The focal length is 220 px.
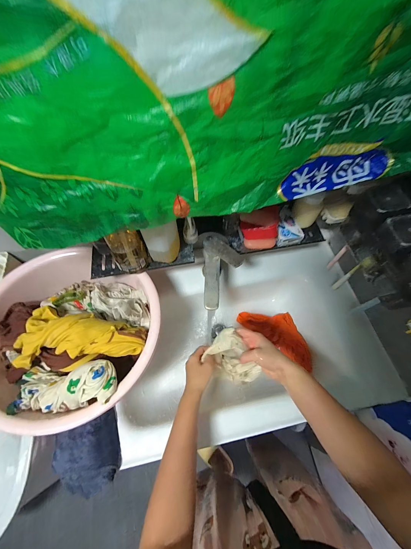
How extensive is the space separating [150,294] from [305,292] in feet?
1.595

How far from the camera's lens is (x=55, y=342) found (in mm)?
420

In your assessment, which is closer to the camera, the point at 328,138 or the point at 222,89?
the point at 222,89

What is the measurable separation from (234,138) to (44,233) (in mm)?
285

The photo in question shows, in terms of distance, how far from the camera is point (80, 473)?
1.499 ft

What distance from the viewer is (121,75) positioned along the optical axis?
0.184 m

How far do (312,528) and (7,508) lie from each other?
988 millimetres

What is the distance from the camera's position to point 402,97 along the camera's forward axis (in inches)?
9.91

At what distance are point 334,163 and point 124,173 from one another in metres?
0.291

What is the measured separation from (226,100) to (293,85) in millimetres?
71

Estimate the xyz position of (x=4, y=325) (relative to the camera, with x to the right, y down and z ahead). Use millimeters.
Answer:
(-423, 108, 467)

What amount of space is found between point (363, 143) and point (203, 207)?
23.0cm

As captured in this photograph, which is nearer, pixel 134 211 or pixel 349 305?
pixel 134 211

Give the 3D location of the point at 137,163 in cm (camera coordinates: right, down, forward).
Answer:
(-7.6, -12.5, 24.8)

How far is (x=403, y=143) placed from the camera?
30.2 cm

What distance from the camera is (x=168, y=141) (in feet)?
0.767

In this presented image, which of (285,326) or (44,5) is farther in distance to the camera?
(285,326)

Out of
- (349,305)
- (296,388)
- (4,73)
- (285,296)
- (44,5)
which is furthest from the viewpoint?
(285,296)

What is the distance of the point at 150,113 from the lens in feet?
0.688

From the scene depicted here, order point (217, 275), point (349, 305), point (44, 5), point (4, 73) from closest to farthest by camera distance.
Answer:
point (44, 5)
point (4, 73)
point (217, 275)
point (349, 305)

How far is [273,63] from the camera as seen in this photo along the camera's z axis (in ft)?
0.636

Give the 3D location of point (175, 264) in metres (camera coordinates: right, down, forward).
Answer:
(-0.073, -0.024, 0.542)

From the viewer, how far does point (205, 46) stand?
177 millimetres
